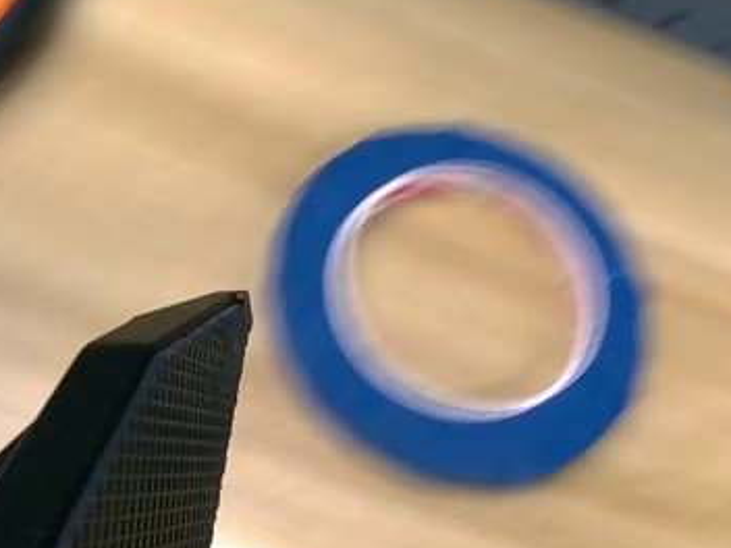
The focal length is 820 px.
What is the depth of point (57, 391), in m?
0.071
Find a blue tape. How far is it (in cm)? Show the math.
Position in the image: (516, 443)
Edges: (298, 198), (622, 415)
Span in the image = √((622 - 298)² + (415 - 198)²) = 390 px
Actual span ≈ 11.7 cm
Distance = focal length × actual span / span in the image = 820 × 11.7 / 390 = 24.6 cm
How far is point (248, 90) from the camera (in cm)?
26.3
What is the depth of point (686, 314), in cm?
27.2
